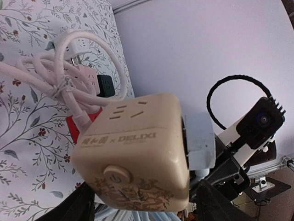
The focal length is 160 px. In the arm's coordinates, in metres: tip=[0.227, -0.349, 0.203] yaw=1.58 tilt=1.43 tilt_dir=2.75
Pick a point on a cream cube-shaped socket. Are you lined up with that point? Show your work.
Cream cube-shaped socket: at (133, 156)
Where the gripper would land if lowered straight down: (10, 179)
Error right in the picture ≈ -0.045 m, after correcting for the viewing angle (in raw pixels, the point is right of the landing spot)
Error up in the picture ≈ 0.004 m
Picture right, in the arm's axes = (cos(yaw), sin(yaw)) = (cos(1.58), sin(1.58)) = (-0.009, 1.000)
Picture up, in the arm's axes = (-sin(yaw), cos(yaw)) = (-1.000, -0.009)
Move = error right × picture right + error up × picture up = -0.045 × (-0.009, 1.000) + 0.004 × (-1.000, -0.009) = (-0.004, -0.045) m
New position = tip + move = (0.227, -0.349) + (-0.004, -0.045) = (0.223, -0.394) m
Length of the move = √((-0.004)² + (-0.045)²) = 0.045 m
Lined up (within 0.02 m)? 0.045 ≥ 0.02, so no
